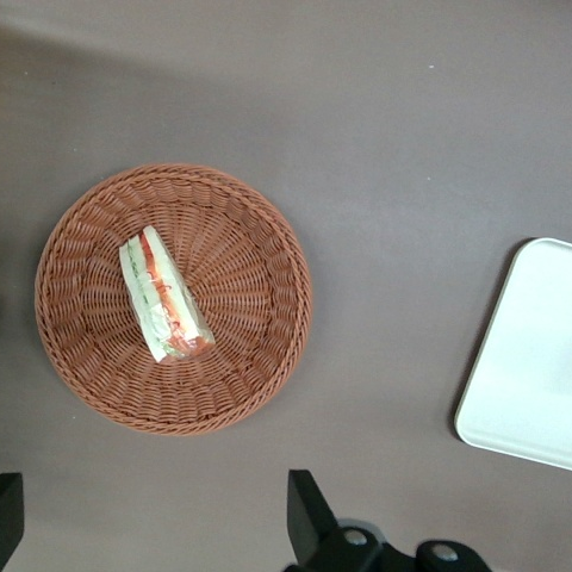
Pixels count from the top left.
Estimate depth: the basket at [259, 370]. Measure in centimeters. Tell me briefly.
Answer: I'd estimate 52.3 cm.
Planning a pinch grasp on the basket at [259, 370]: how wide is it in centimeters? Tell me briefly.
Answer: About 29.0 cm.
If you measured straight from the sandwich at [161, 296] to the basket at [259, 370] with a ruler, what would you get in centimeters? Tell me briefly.
Answer: My estimate is 15.3 cm.
distance from camera to the sandwich at [161, 296] in centimeters? Tell me briefly.
Answer: About 44.3 cm.
